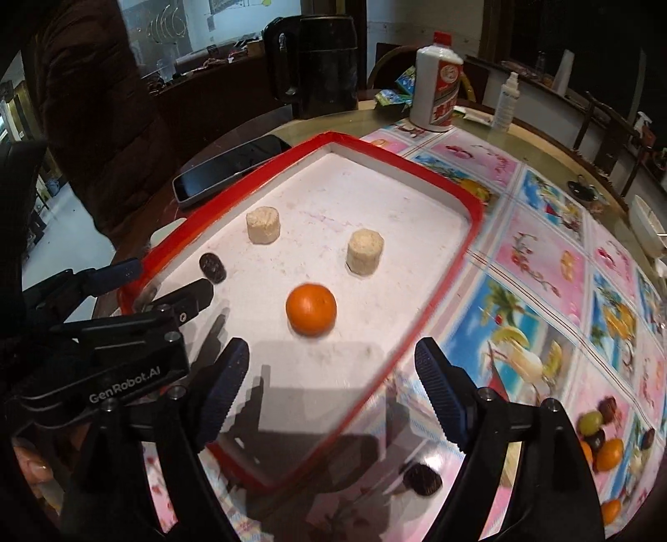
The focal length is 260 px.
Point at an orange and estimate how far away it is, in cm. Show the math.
Pixel: (311, 303)
Edge pixels: (311, 283), (311, 336)
Size in the image = 336 - 283 = 53 px
Real size ~ 3.4 cm
Distance = focal length * real size / size in the image = 260 * 3.4 / 53 = 16.7 cm
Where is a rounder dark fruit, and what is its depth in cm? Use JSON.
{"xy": [211, 266], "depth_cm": 19.1}
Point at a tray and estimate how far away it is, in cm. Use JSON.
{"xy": [337, 185], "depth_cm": 26.3}
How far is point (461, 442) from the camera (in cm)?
6.3
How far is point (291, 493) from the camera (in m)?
0.117
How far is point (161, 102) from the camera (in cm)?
71.1
